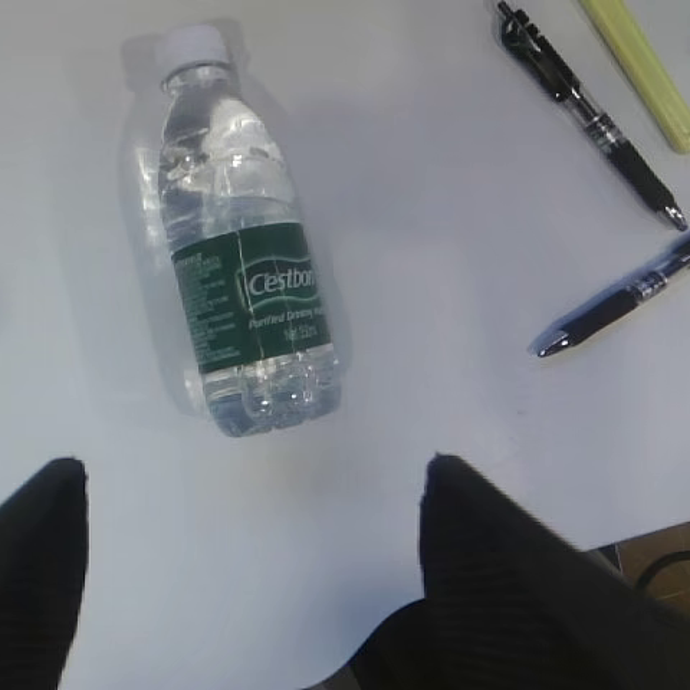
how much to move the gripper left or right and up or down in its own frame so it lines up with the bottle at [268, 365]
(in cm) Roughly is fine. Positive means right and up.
(+1, -4)

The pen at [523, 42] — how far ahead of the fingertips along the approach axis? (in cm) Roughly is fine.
28

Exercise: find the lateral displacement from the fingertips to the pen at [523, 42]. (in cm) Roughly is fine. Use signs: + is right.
+13

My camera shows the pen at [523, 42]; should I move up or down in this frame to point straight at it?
up

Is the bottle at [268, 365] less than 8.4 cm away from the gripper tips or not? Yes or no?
no

